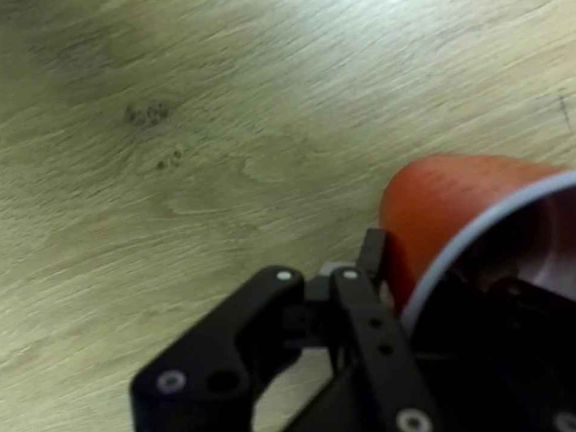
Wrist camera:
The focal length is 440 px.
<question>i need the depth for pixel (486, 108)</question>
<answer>Around 21.4 centimeters.</answer>
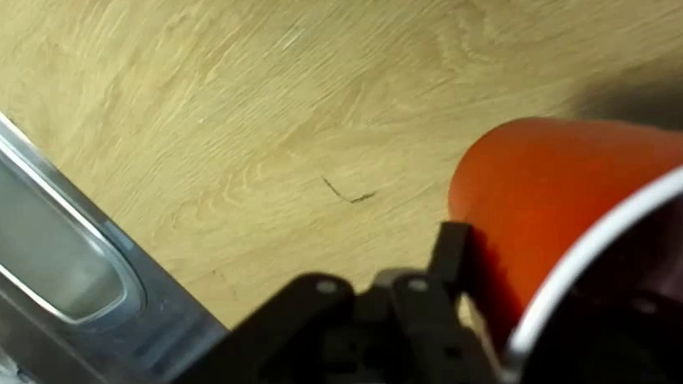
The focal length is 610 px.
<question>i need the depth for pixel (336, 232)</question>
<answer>Around 45.3 centimeters.</answer>
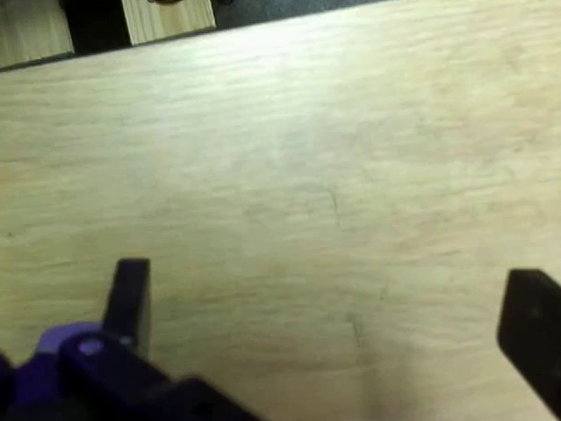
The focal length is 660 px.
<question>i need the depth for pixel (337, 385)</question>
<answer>Around 31.1 centimeters.</answer>
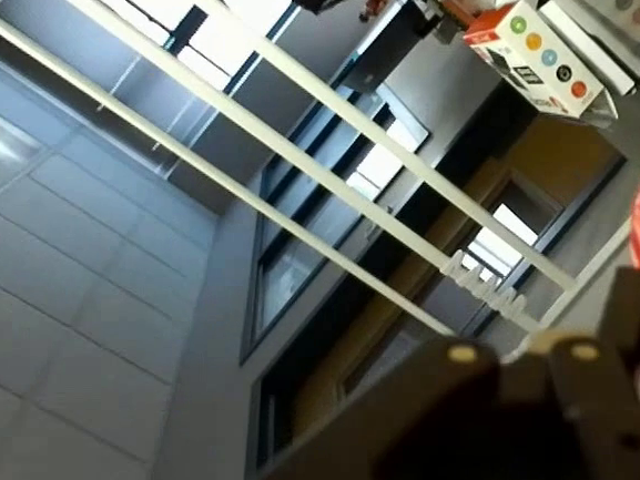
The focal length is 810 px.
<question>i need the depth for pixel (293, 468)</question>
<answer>Around 10.0 centimeters.</answer>
